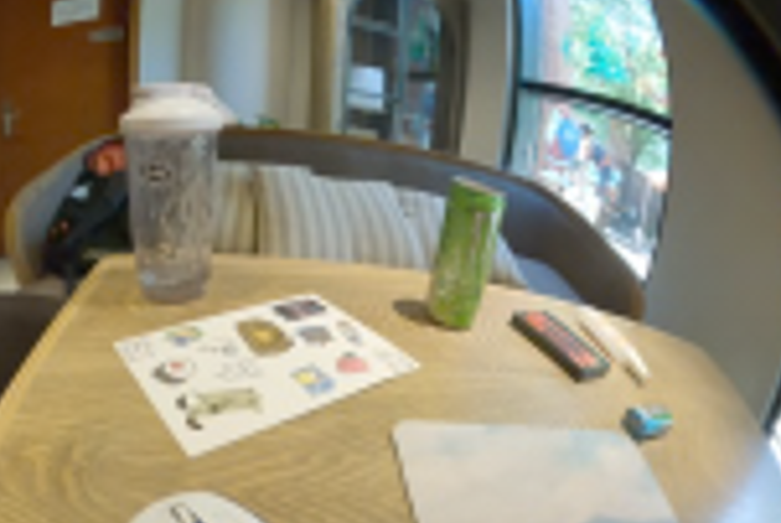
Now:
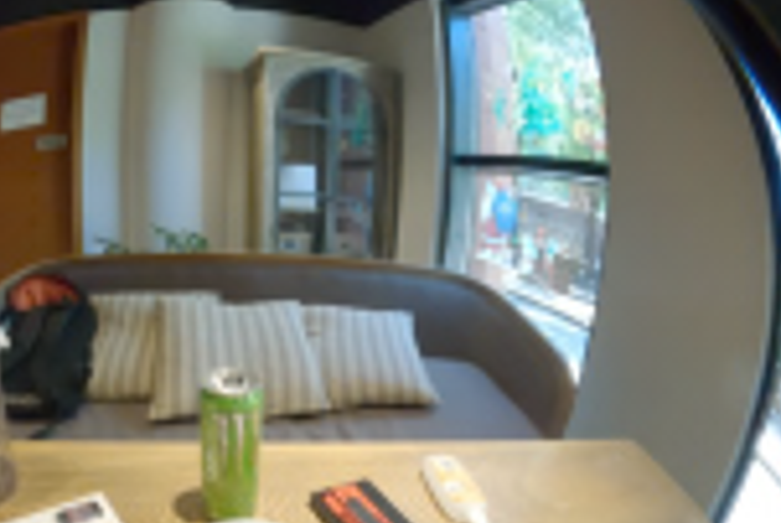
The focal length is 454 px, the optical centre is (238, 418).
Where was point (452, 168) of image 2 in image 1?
[519, 91]
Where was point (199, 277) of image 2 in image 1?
[290, 152]
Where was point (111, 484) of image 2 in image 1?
[317, 287]
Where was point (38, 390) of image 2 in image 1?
hidden
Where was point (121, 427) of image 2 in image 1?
hidden
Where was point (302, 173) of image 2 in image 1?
[371, 75]
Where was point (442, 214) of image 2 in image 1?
[507, 131]
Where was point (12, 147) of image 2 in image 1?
[64, 40]
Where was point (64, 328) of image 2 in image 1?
hidden
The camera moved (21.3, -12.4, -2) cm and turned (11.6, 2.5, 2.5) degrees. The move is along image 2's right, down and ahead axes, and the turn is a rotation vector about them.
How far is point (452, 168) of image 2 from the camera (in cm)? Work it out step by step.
In image 1: (519, 91)
Lens distortion: too large to triangulate
Depth ≈ 192.6 cm
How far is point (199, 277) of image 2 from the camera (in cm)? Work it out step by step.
In image 1: (290, 152)
Lens distortion: too large to triangulate
Depth ≈ 145.8 cm
